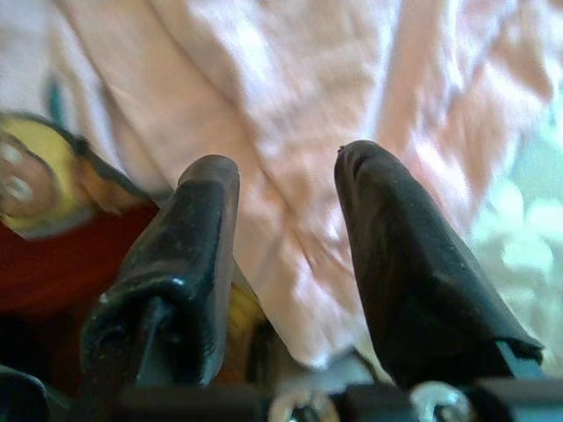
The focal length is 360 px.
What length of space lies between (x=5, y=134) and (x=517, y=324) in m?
0.230

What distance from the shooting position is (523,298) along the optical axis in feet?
0.555

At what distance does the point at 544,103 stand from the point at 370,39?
0.088m

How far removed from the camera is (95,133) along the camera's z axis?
178mm

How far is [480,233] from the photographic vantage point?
0.575ft

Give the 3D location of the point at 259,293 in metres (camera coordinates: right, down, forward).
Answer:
(-0.009, 0.042, 0.174)

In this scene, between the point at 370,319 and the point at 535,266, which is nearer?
the point at 370,319

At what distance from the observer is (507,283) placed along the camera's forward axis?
17.1 centimetres

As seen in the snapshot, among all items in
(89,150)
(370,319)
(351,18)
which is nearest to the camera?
(370,319)

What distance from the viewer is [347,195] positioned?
0.312ft

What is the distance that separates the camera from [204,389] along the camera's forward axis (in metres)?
0.054

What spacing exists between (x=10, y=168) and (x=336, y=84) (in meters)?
0.172

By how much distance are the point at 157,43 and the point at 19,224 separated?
0.418 feet

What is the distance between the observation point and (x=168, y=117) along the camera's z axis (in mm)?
167

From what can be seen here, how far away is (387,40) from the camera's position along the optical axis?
0.499 ft

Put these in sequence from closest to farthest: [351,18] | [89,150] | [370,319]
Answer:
[370,319] → [351,18] → [89,150]

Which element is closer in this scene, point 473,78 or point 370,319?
point 370,319

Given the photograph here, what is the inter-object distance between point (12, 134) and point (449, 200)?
0.222 m

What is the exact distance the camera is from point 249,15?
0.150m

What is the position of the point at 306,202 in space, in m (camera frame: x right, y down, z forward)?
(0.013, -0.003, 0.160)

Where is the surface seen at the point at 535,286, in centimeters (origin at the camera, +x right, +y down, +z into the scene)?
(12.6, 3.8, 16.9)

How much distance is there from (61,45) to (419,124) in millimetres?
179
